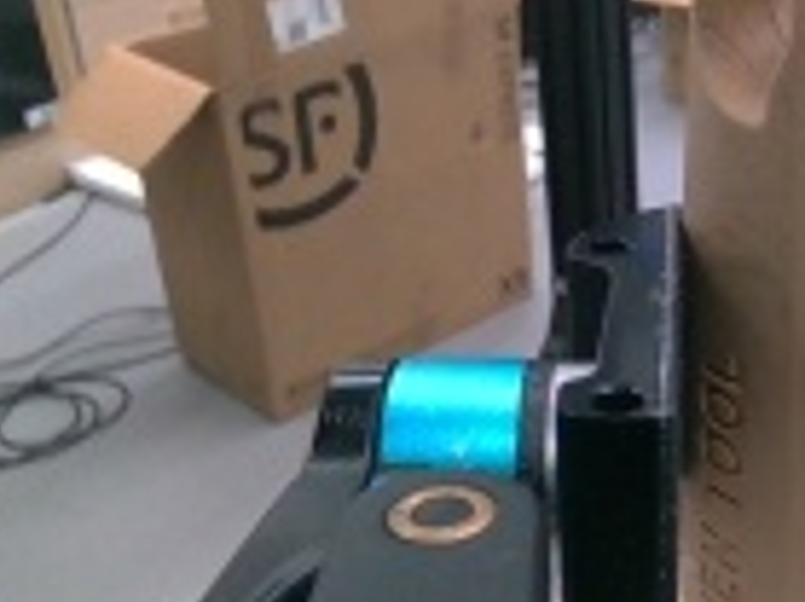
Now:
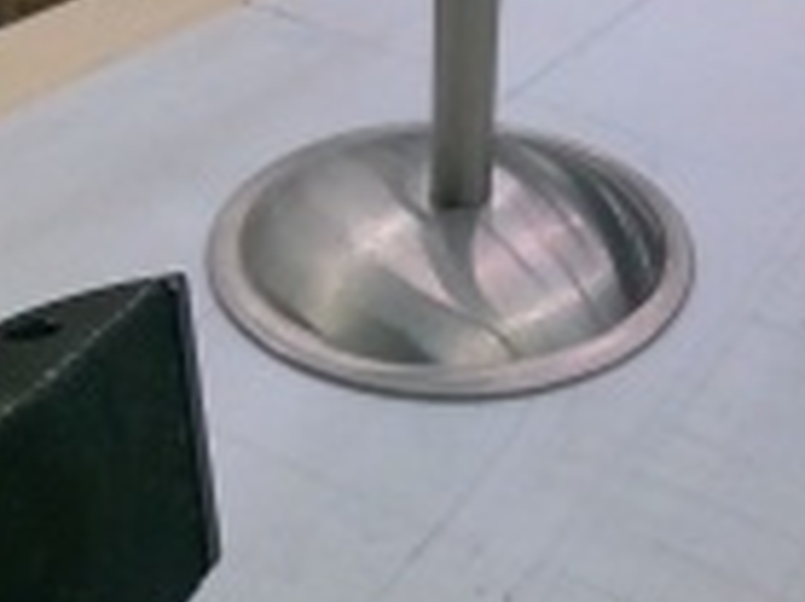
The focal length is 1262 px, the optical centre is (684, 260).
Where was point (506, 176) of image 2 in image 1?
out of view
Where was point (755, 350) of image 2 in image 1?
out of view
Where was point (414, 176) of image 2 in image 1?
out of view
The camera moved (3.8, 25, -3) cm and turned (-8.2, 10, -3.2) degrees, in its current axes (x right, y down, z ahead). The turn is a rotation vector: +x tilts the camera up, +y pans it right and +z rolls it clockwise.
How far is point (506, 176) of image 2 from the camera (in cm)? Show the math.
In image 1: out of view, so can't triangulate
Depth ≈ 41.9 cm
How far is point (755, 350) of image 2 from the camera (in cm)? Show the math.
In image 1: out of view, so can't triangulate
Depth ≈ 37.3 cm
